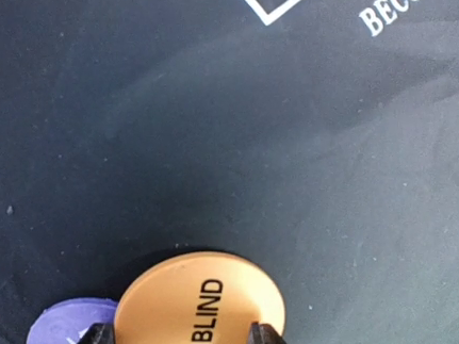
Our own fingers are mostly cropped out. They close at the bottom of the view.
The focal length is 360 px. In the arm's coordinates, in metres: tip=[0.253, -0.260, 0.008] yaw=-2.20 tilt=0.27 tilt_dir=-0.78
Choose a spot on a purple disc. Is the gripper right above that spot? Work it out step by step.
Purple disc: at (62, 325)
Going straight down, the gripper lands at: (182, 339)
Gap right in the picture: about -0.035 m
Gap up in the picture: about 0.003 m
Picture right, in the arm's axes = (cos(yaw), sin(yaw)) = (cos(-2.20), sin(-2.20)) = (-0.589, -0.808)
Picture up, in the arm's axes = (-sin(yaw), cos(yaw)) = (0.808, -0.589)
Move = gap right * picture right + gap up * picture up = -0.035 * (-0.589, -0.808) + 0.003 * (0.808, -0.589) = (0.023, 0.027) m
Target = tip + move = (0.253, -0.260) + (0.023, 0.027) = (0.276, -0.233) m
Distance to move = sqrt(0.023^2 + 0.027^2) = 0.035 m
Lined up (within 0.02 m)? 0.035 >= 0.02, so no
